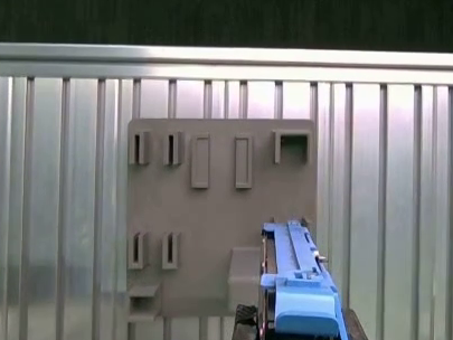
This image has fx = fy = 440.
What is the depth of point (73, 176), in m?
0.490
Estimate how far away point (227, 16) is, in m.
1.327
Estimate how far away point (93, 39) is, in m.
1.312
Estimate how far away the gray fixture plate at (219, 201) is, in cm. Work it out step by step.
Real size ≈ 21.6 cm
Opposite edges: (221, 119), (221, 315)
Size in pixels = 315 - 119 = 196 px
Depth = focal length * real size / size in pixels = 440 * 21.6 / 196 = 48.5 cm
